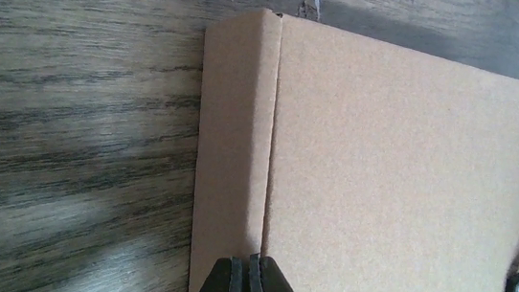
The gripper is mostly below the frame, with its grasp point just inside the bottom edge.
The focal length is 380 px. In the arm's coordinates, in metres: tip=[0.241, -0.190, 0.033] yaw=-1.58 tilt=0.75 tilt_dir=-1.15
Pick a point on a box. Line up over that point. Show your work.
Box: pixel (369, 163)
Where the gripper would land: (205, 257)
Gap right in the image ≈ 0.049 m
Gap up in the image ≈ 0.023 m
Image right, in the arm's axes = (cos(yaw), sin(yaw)) = (cos(-1.58), sin(-1.58)) = (-0.009, -1.000)
Image up, in the arm's axes = (-sin(yaw), cos(yaw)) = (1.000, -0.009)
Move = gap right * image right + gap up * image up = 0.049 * (-0.009, -1.000) + 0.023 * (1.000, -0.009) = (0.023, -0.049) m
Target = tip + move = (0.241, -0.190) + (0.023, -0.049) = (0.264, -0.239) m
Distance to move = sqrt(0.023^2 + (-0.049)^2) = 0.054 m
Lined up before the move (within 0.02 m)? 0.054 >= 0.02, so no
